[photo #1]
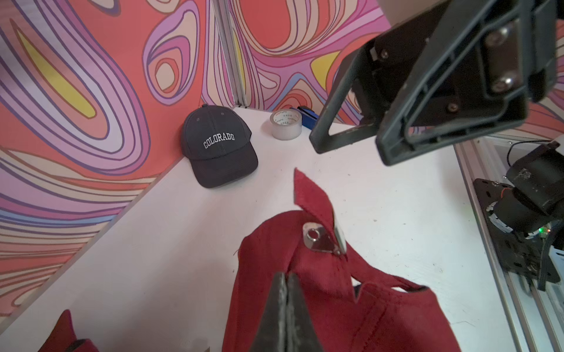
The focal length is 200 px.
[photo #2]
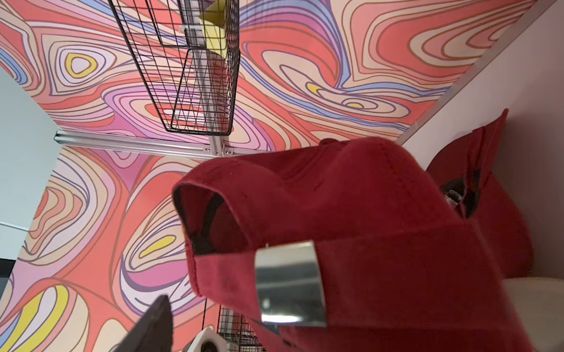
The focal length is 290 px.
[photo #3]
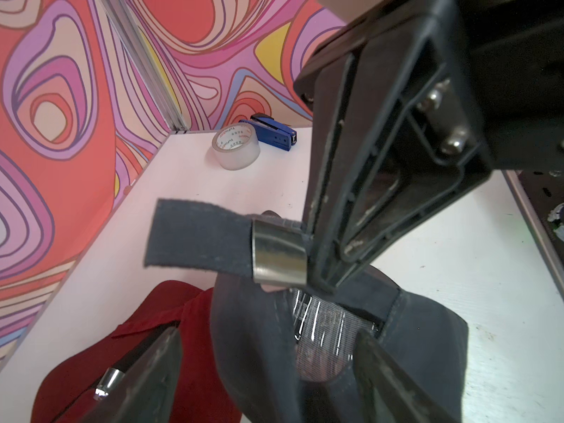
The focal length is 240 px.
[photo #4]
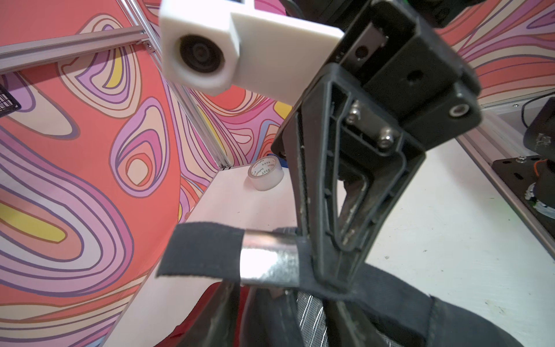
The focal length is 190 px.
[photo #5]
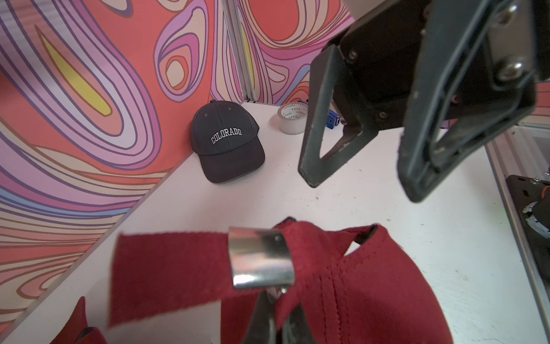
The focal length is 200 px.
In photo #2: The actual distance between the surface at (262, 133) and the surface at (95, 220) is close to 51.5 centimetres.
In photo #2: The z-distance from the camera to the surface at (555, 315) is 28.9 centimetres.
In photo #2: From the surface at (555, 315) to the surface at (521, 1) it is 36.0 centimetres.
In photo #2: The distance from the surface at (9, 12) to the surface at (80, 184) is 45.7 centimetres.
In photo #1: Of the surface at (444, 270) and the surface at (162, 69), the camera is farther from the surface at (162, 69).
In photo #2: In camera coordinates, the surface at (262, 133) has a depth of 77.1 centimetres.
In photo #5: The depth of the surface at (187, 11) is 52.5 centimetres.
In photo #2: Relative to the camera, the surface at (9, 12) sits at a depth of 45.1 centimetres.
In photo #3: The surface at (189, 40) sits 52.6 centimetres from the camera.
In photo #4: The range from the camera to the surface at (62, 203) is 38.7 centimetres.
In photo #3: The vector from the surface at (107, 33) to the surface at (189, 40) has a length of 17.8 centimetres.
